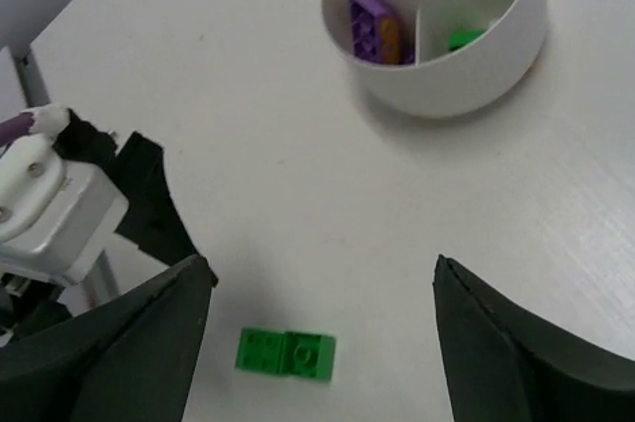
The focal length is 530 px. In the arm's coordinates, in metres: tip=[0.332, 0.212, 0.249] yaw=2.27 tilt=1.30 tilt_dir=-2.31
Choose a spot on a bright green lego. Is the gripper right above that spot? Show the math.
Bright green lego: pixel (462, 38)
Going straight down, the gripper lands at: (485, 357)
Gap right in the image: about 0.018 m (measured in the arm's xy plane; from this camera angle, the point appears left of the landing spot)
Gap up in the image: about 0.191 m
Image right, in the arm's axes = (cos(yaw), sin(yaw)) = (cos(2.27), sin(2.27)) = (-0.644, 0.765)
Image up, in the arm's axes = (-sin(yaw), cos(yaw)) = (-0.765, -0.644)
Move = gap right * image right + gap up * image up = 0.018 * (-0.644, 0.765) + 0.191 * (-0.765, -0.644) = (-0.158, -0.109) m
Goal = tip + move = (0.332, 0.212) + (-0.158, -0.109) = (0.174, 0.103) m
Distance to move = sqrt((-0.158)^2 + (-0.109)^2) = 0.192 m
Lined up (within 0.02 m)? 0.192 >= 0.02, so no
